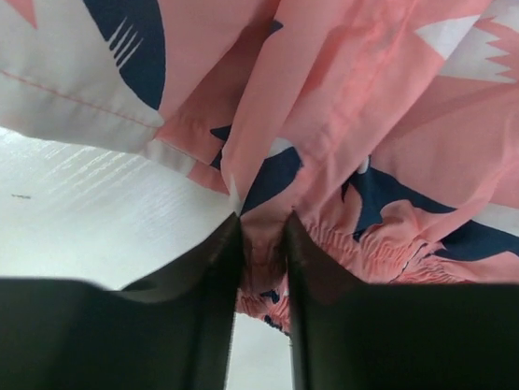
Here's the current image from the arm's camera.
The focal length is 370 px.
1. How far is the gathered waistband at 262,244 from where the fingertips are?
1.9 cm
